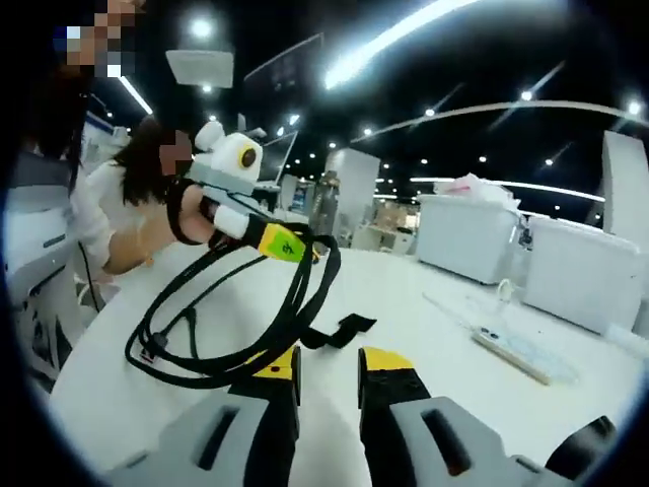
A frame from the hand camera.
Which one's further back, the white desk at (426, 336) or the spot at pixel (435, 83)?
The spot at pixel (435, 83) sits farther back.

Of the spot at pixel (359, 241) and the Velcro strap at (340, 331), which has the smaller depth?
Pretty sure it's the Velcro strap at (340, 331).

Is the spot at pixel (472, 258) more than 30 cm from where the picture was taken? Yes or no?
Yes.

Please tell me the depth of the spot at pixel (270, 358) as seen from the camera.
Around 8.2 cm.

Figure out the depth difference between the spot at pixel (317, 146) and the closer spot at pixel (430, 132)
It's 173.0 cm deeper.

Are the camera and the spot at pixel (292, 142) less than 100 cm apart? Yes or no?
Yes.

